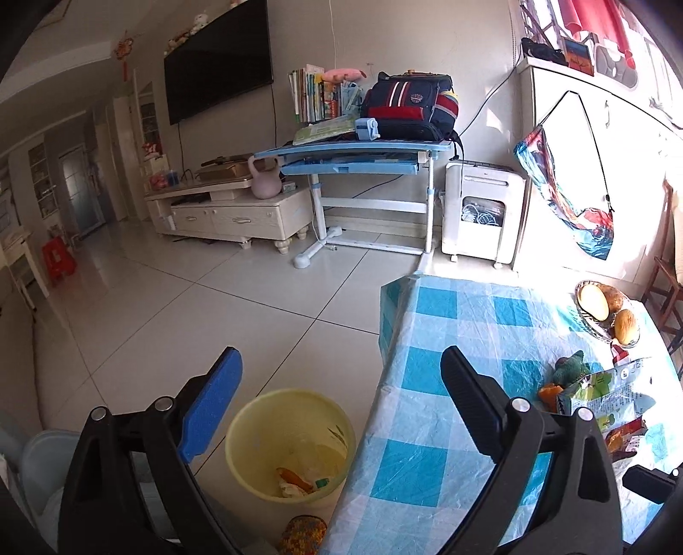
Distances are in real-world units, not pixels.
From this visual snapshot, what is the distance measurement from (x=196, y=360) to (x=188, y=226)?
49.81 inches

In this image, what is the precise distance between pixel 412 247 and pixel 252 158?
938mm

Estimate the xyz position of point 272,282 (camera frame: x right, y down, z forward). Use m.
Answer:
(-0.316, 0.026, 1.206)

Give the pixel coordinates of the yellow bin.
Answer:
[289,444]

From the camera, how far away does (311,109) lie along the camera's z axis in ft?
3.605

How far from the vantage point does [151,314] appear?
3.550 ft

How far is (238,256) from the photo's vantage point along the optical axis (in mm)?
1484

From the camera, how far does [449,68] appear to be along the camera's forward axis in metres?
0.874

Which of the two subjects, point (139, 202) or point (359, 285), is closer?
point (359, 285)

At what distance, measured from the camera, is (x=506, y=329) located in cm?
27.9

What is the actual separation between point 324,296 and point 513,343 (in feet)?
2.865

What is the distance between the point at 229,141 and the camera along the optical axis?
161.8cm

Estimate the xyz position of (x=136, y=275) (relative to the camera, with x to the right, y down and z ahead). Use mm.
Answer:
(-1462, -14, 1475)

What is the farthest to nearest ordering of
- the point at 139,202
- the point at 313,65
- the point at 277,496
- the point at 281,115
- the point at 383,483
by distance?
1. the point at 139,202
2. the point at 281,115
3. the point at 313,65
4. the point at 277,496
5. the point at 383,483

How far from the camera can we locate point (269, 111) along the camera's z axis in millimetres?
1372

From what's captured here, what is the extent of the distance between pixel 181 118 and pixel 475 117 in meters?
2.138

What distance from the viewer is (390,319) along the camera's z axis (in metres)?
0.517

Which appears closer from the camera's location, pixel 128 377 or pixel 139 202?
pixel 128 377
